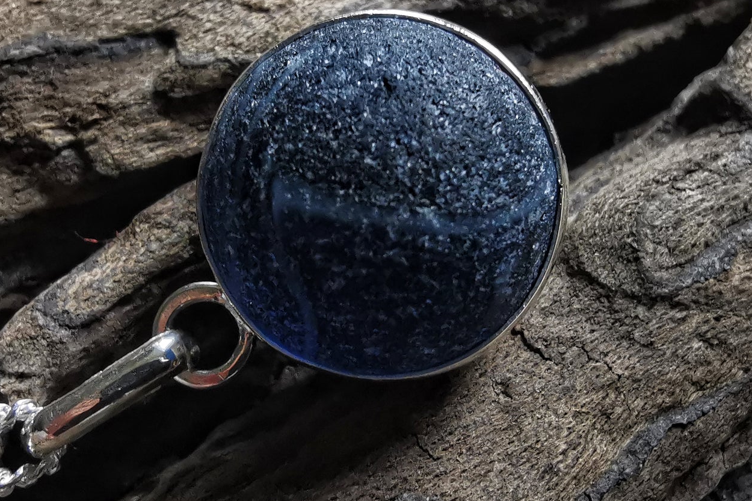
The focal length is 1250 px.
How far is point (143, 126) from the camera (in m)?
0.076
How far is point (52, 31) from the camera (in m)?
0.076
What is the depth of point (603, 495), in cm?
7.0
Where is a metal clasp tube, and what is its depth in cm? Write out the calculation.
Pixel: (107, 392)
Opposite edges: (25, 446), (189, 340)
Size in pixels = √((189 - 25)² + (446 - 340)²) = 195 px
Real size ≈ 1.1 cm
Depth = focal length × real size / size in pixels = 1250 × 1.1 / 195 = 7.1 cm
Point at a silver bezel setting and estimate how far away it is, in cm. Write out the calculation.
Pixel: (559, 187)
Opposite edges: (220, 106), (562, 239)
Size in pixels = √((562 - 220)² + (239 - 106)²) = 367 px
Real size ≈ 1.9 cm
Depth = focal length × real size / size in pixels = 1250 × 1.9 / 367 = 6.5 cm
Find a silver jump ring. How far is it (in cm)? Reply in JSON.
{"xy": [216, 299], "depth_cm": 7.1}
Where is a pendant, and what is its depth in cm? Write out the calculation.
Pixel: (382, 196)
Opposite edges: (244, 322), (518, 74)
Size in pixels = √((518 - 244)² + (322 - 74)²) = 370 px
Real size ≈ 1.9 cm
Depth = focal length × real size / size in pixels = 1250 × 1.9 / 370 = 6.4 cm
